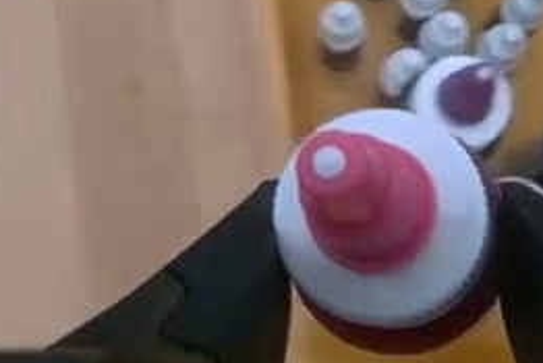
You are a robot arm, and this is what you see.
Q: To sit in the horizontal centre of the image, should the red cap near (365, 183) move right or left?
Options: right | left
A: left
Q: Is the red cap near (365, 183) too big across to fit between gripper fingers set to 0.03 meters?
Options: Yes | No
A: No
